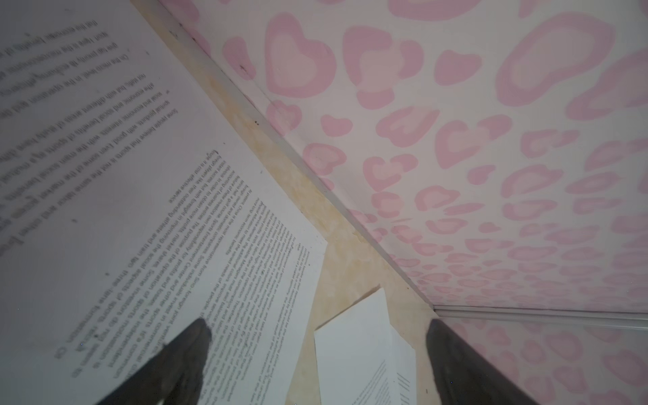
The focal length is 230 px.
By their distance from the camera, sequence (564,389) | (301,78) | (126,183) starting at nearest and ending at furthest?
(126,183)
(301,78)
(564,389)

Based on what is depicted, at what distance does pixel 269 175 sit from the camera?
0.783 ft

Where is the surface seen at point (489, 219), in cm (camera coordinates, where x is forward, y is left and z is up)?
(37.5, -28.8, -2.7)

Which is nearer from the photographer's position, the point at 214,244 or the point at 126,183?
the point at 126,183

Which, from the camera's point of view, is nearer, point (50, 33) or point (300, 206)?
point (50, 33)

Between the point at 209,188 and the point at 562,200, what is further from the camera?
the point at 562,200

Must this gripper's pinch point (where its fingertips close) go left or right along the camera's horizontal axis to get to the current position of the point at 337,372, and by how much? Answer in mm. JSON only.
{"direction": "right", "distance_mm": 27}

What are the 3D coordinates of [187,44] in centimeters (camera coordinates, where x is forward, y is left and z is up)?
(19.4, 11.0, 12.7)

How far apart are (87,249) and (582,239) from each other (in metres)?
0.624

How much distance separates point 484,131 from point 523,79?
5.5 centimetres

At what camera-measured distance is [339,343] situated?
11.05 inches

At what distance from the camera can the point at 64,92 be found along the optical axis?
0.123 meters

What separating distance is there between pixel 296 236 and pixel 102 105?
18.4 centimetres

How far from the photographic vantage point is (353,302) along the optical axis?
0.330m

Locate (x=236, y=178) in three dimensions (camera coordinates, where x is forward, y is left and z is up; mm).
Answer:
(203, 71, 20)

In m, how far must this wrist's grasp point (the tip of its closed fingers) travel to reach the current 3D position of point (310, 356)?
0.176

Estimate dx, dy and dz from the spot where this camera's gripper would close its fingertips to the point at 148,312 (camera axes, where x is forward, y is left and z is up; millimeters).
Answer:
(40, 98, -10)

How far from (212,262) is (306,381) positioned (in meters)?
0.154

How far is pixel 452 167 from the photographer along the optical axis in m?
0.296

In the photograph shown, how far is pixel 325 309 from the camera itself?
273 millimetres

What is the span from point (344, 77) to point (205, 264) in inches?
7.87

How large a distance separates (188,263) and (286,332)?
0.115m

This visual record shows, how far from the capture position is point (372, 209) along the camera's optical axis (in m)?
0.400

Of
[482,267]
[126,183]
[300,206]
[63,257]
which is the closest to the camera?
[63,257]

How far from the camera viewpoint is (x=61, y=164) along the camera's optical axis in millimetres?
117

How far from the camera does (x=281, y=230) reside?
0.237 metres

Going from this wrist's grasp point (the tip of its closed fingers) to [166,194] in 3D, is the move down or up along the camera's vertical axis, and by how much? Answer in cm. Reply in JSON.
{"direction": "up", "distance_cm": 5.6}
